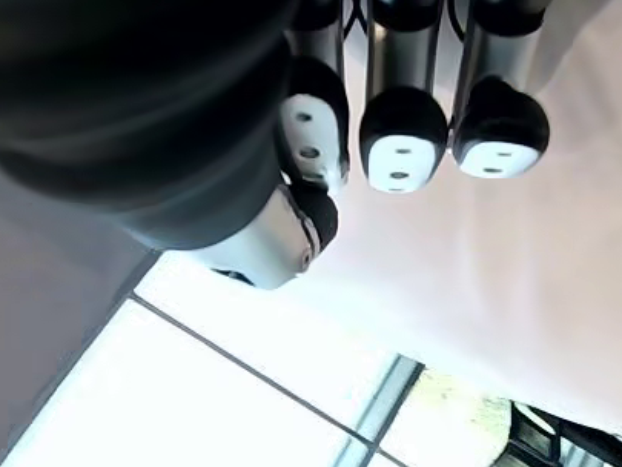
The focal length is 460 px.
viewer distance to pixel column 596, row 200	15.6 cm
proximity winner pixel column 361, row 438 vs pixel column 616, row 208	pixel column 616, row 208
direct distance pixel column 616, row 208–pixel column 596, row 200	0.7 cm
